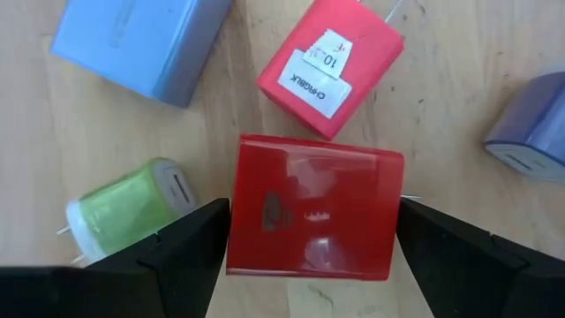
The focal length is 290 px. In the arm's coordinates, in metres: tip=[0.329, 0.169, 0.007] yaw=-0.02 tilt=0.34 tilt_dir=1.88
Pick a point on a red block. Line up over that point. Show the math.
Red block: at (310, 209)
Where the gripper would land: (311, 209)
Error right in the image ≈ 0.001 m
Error up in the image ≈ 0.004 m
Image right, in the arm's axes = (cos(yaw), sin(yaw)) = (cos(-0.02), sin(-0.02)) = (1.000, -0.020)
Image up, in the arm's axes = (-sin(yaw), cos(yaw)) = (0.020, 1.000)
Move = error right × image right + error up × image up = 0.001 × (1.000, -0.020) + 0.004 × (0.020, 1.000) = (0.001, 0.004) m
Target = tip + move = (0.329, 0.169) + (0.001, 0.004) = (0.330, 0.173) m
Length of the move = √(0.001² + 0.004²) = 0.004 m
Lined up to begin with (within 0.02 m)? 0.004 < 0.02, so yes
